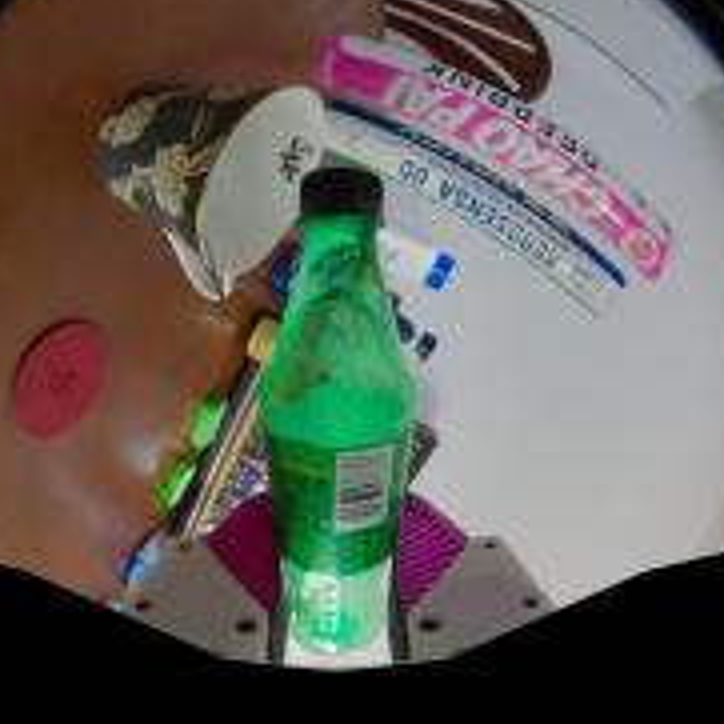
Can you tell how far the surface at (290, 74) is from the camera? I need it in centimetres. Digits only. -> 21.0
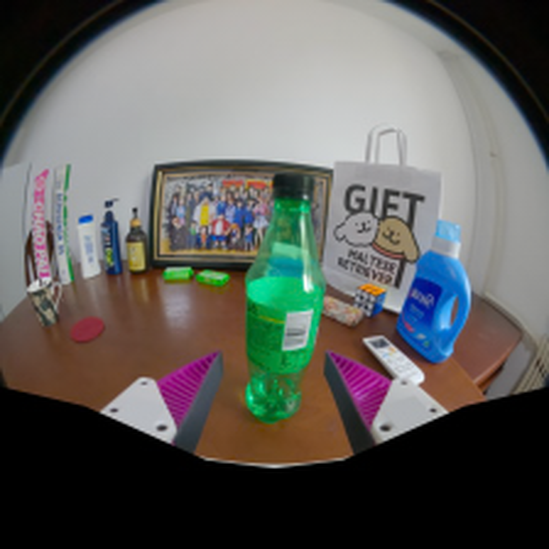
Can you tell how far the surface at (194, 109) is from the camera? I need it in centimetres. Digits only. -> 56.5
